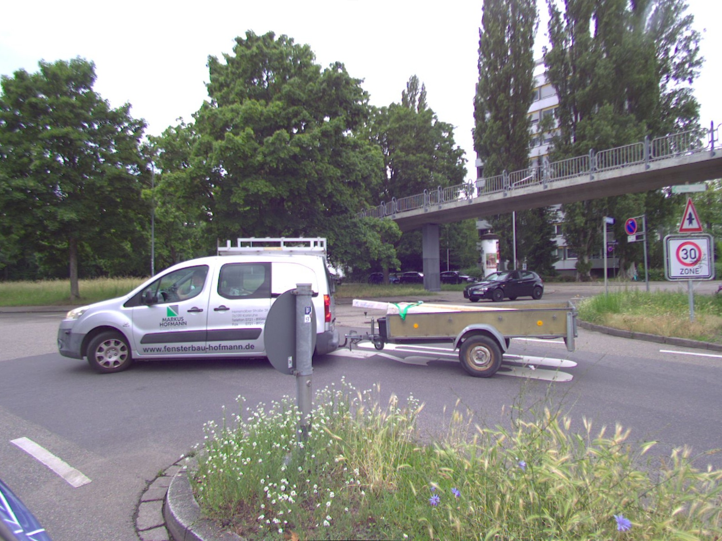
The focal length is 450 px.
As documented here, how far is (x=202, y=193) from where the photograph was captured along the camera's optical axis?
22.7m

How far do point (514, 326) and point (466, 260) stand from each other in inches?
2142

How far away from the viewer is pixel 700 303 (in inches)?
485

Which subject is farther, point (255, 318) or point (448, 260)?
point (448, 260)

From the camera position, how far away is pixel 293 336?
262 inches

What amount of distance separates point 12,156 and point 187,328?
22137 millimetres

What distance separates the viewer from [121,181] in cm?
2138

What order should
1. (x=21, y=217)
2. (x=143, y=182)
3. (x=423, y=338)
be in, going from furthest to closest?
(x=143, y=182), (x=21, y=217), (x=423, y=338)

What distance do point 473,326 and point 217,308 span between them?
3.69 meters

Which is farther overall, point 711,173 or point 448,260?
point 448,260

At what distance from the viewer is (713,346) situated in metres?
8.37

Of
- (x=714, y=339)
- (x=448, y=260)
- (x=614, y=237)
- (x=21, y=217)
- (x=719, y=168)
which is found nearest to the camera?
(x=714, y=339)

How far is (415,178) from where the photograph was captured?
33575mm

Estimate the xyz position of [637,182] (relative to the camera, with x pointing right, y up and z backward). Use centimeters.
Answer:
(1226, 380, -2014)

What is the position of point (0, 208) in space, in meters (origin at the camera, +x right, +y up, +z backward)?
(-16.13, 2.70, -19.91)

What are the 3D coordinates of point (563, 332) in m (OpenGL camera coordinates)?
(2.60, -0.78, -5.82)

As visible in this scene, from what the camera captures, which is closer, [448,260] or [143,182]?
[143,182]

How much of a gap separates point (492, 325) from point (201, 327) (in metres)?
4.17

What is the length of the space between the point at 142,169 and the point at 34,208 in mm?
5226

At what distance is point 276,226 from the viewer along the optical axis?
72.8ft

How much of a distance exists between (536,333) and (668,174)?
1770 cm

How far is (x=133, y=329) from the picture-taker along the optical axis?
21.8 ft

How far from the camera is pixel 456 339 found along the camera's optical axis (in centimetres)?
637
